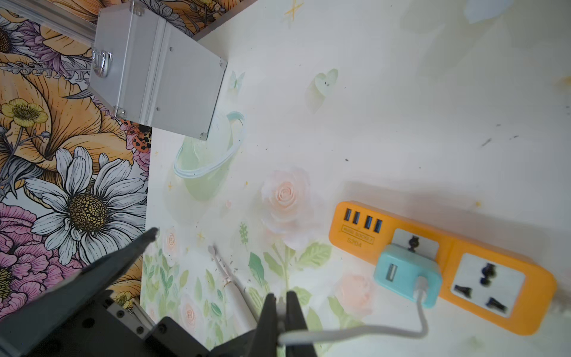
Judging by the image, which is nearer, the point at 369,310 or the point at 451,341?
the point at 451,341

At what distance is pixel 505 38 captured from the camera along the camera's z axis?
0.577ft

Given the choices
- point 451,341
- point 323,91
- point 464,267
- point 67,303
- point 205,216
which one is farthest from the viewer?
point 205,216

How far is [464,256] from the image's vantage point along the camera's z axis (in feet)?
0.531

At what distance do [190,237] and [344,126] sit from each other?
0.405m

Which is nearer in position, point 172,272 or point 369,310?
point 369,310

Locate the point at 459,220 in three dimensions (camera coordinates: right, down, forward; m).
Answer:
(0.169, 0.030, 0.187)

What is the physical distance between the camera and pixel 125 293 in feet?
2.119

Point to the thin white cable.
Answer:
(356, 333)

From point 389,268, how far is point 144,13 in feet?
1.428

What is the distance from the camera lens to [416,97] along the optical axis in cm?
21.3

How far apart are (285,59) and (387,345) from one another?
0.385 metres

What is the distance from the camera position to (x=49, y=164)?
505 mm

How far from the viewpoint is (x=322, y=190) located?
273 millimetres

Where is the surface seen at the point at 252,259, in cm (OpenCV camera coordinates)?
(-4.8, 11.7, 34.6)

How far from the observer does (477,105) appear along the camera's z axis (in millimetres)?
184

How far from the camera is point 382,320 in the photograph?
0.732 feet

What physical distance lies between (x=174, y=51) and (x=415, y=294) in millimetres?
440
